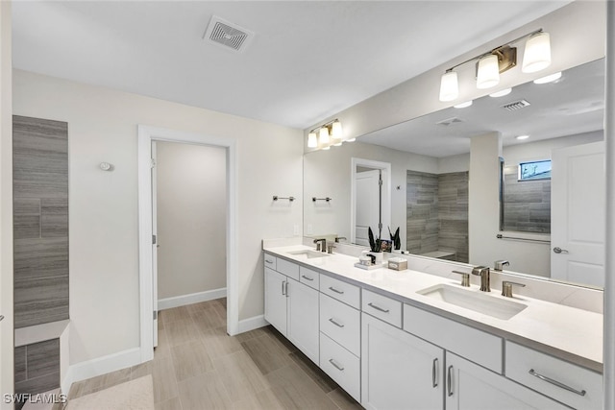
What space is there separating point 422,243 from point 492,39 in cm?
138

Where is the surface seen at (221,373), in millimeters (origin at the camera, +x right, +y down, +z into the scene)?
(-721, 1410, 2188)

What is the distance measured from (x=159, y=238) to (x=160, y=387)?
1.97 metres

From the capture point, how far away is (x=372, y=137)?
2.38m

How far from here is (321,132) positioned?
282 cm

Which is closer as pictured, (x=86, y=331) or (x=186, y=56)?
(x=186, y=56)

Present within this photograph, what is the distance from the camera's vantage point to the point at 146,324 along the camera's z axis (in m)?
2.34

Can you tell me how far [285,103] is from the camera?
2494mm

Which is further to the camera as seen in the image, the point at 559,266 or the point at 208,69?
the point at 208,69

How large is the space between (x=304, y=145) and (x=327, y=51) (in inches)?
65.1

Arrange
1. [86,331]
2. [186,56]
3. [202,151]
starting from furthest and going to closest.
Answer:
[202,151] → [86,331] → [186,56]

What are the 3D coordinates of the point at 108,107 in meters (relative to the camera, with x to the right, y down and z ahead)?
(-1.67, -0.82, 2.19)

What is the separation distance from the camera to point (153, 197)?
2.49m

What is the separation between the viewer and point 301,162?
3.32 meters

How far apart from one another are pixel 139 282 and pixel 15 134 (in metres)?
1.41

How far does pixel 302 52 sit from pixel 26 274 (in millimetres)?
2527

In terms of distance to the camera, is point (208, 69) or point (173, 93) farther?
point (173, 93)

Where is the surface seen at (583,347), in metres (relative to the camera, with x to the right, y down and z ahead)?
(1.00, 0.52, 0.95)

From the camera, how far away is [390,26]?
1.44m

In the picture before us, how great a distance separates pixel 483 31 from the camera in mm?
1456

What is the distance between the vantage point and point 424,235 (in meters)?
2.05

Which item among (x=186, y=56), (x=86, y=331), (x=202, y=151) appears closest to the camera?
(x=186, y=56)

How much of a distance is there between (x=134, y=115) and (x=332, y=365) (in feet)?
8.70
